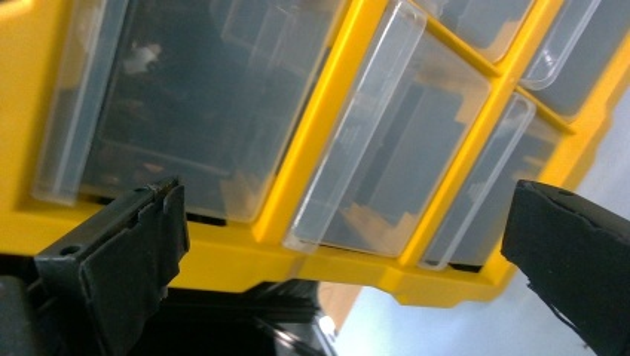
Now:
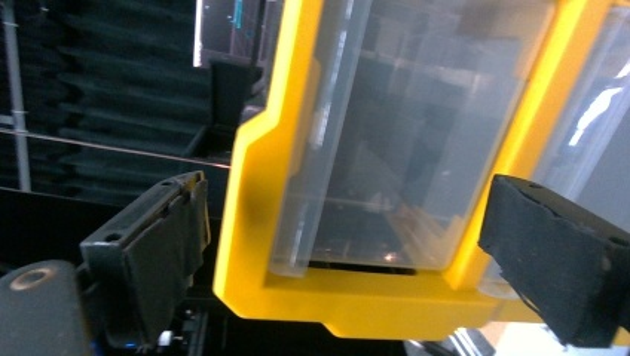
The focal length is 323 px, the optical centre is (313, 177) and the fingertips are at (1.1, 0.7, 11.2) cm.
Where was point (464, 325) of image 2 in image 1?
[264, 277]
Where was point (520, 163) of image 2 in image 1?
[315, 129]
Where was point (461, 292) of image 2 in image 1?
[264, 245]
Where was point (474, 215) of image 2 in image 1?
[279, 175]
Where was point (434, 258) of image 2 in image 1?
[246, 211]
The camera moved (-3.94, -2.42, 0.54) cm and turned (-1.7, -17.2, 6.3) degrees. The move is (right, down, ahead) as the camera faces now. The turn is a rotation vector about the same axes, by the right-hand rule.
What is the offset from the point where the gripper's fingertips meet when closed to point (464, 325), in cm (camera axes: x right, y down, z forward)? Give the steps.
Match in image 1: (264, 277)
Lens distortion: small
Corrected for the turn = (264, 277) rotated by (1.7, 17.2, -6.3) degrees = (372, 266)
Shift in x = 372 - 464 = -92 px
Pixels from centre = 372 - 313 = 59 px
Depth = (focal length * move right - pixels from centre * move ahead) / shift = (323 * (-3.94) - 59 * 0.54) / (-92) = (-1272.62 - 31.86) / (-92) = -1304.48 / (-92) = 14.2 cm
Right of the camera ~ 6.7 cm
Down from the camera ~ 6.6 cm
Offset = (right, down, depth) - fingertips = (6.7, 6.6, 14.2) - (1.1, 0.7, 11.2) = (5.6, 5.9, 3.0) cm
Would the fingertips close on that exact spot? no
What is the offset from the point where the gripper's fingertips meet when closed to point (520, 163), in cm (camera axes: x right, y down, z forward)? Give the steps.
Match in image 1: (315, 129)
Lens distortion: small
Corrected for the turn = (315, 129) rotated by (1.7, 17.2, -6.3) degrees = (409, 111)
Shift in x = 409 - 520 = -111 px
Pixels from centre = 409 - 313 = 96 px
Depth = (focal length * move right - pixels from centre * move ahead) / shift = (323 * (-3.94) - 96 * 0.54) / (-111) = (-1272.62 - 51.84) / (-111) = -1324.46 / (-111) = 11.9 cm
Right of the camera = (x - centre x) * depth / focal length = (520 - 313) * 11.9 / 323 = 7.6 cm
Down from the camera = (y - centre y) * depth / focal length = (163 - 177) * 11.9 / 323 = -0.5 cm
Offset = (right, down, depth) - fingertips = (7.6, -0.5, 11.9) - (1.1, 0.7, 11.2) = (6.5, -1.2, 0.7) cm
Would the fingertips close on that exact spot? no
